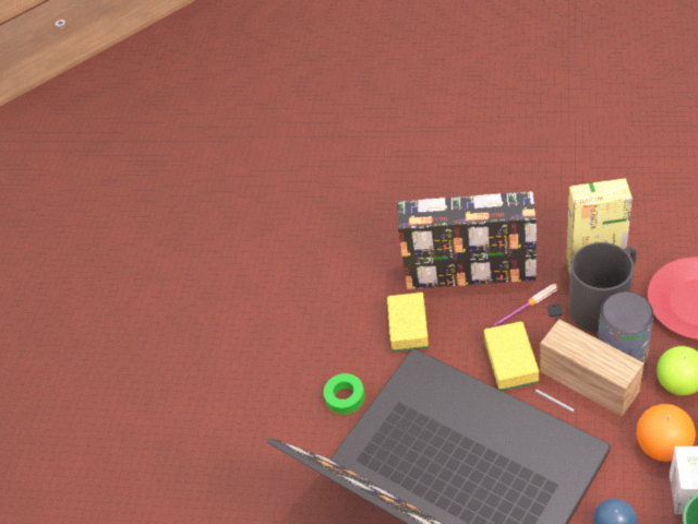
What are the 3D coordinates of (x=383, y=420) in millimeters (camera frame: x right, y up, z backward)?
(50, -232, -1490)

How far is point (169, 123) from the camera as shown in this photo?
6.506 ft

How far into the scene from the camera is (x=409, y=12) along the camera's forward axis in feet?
6.89

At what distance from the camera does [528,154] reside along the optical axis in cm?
180.2

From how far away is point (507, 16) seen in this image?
204.9 cm

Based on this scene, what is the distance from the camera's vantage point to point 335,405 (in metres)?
1.51

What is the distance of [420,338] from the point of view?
5.089 feet

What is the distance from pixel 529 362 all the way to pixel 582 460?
16.4cm

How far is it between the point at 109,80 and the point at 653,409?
4.208ft

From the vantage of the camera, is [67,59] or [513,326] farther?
[67,59]

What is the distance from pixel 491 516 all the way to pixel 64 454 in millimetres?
643

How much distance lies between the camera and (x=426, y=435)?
1.46 meters

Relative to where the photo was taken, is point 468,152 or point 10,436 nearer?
point 10,436

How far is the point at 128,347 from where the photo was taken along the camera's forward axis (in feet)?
5.43

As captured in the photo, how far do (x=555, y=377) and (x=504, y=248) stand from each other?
0.697 feet

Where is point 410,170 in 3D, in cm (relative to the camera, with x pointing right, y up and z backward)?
(11.0, 16.2, -181.6)
